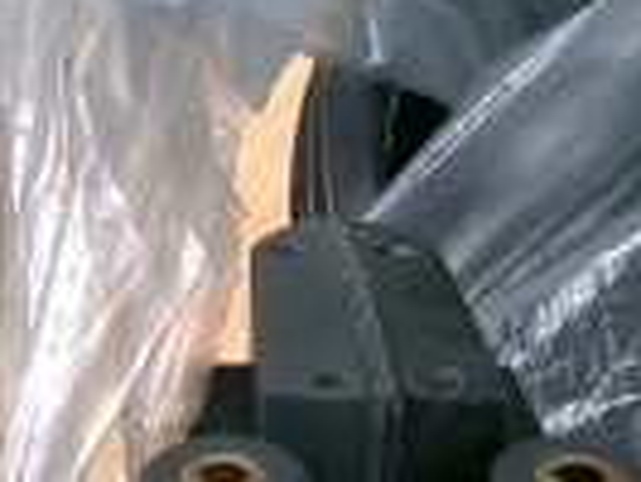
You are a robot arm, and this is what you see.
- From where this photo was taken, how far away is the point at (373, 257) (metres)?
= 0.107
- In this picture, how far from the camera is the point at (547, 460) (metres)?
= 0.075
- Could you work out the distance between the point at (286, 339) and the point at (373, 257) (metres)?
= 0.022
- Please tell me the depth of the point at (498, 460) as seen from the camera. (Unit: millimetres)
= 75
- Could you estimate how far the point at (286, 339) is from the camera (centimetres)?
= 8.7
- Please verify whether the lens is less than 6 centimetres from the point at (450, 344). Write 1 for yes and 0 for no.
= 0
